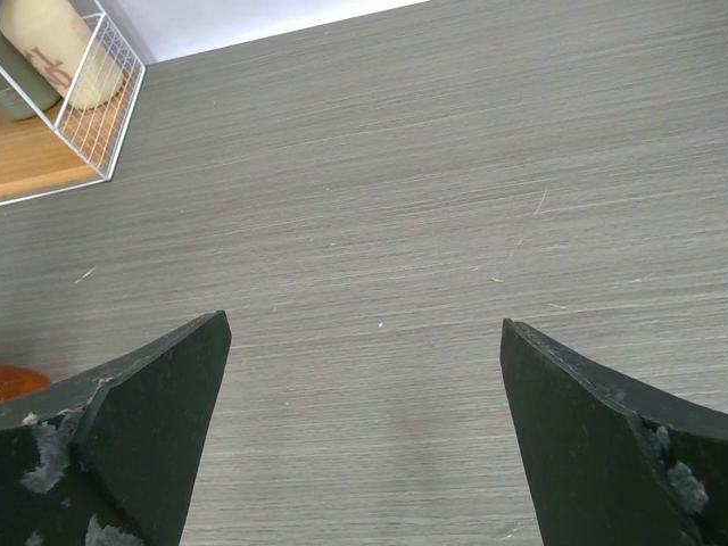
Give me the depth of point x=563, y=24. [millimeters] Number only. 502
What's the depth to point x=143, y=330? [millimeters] Number only. 438
Tell me the distance between point x=575, y=54 and point x=539, y=133. [millimeters] Number only. 109
Where along the depth axis is point x=539, y=133, counting from the camera? [millimeters] Number only. 439
